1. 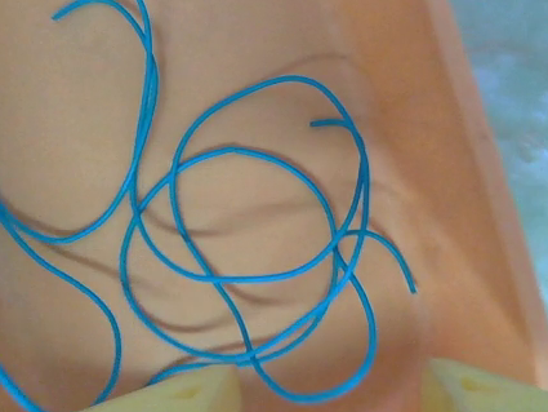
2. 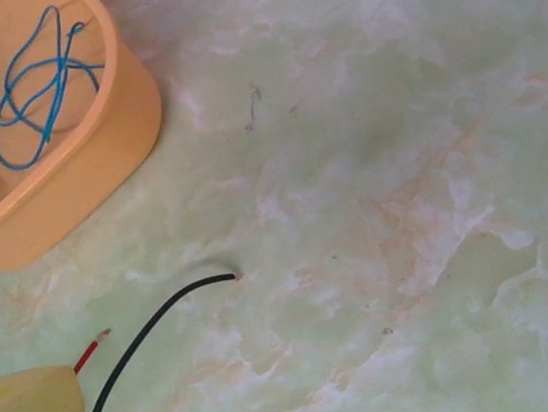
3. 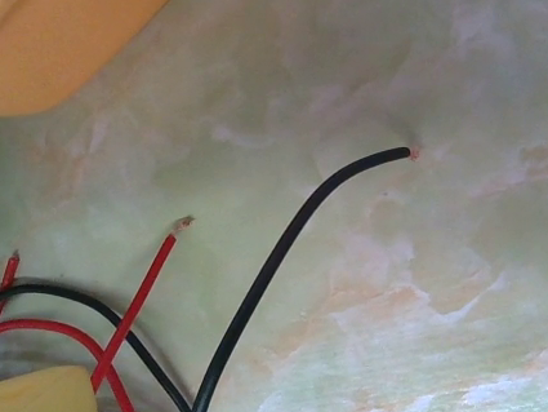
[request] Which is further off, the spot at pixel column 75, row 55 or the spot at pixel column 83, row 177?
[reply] Farther: the spot at pixel column 83, row 177
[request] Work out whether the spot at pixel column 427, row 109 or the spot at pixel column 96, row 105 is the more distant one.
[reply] The spot at pixel column 96, row 105 is farther.
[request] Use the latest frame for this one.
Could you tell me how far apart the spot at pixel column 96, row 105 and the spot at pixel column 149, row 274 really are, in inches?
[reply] I get 2.4 inches.
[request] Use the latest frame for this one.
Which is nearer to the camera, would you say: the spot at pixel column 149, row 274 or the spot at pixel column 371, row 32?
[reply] The spot at pixel column 371, row 32.
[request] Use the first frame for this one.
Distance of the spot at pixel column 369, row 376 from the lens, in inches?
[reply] It's about 6.8 inches away.
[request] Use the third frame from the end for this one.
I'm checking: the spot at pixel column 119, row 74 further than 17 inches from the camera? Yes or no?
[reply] No
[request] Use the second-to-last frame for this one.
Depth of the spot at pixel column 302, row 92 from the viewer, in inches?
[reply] Somewhere near 10.5 inches.
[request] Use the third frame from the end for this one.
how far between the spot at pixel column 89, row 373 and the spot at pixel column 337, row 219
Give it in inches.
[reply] That's roughly 3.9 inches.
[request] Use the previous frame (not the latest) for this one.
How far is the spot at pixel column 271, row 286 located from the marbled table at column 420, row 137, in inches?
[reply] About 4.1 inches apart.
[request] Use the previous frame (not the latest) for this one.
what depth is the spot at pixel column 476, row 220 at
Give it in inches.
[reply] It's about 8.8 inches away.
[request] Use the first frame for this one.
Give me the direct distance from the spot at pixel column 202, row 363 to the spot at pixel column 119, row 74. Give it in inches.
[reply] Close to 4.0 inches.
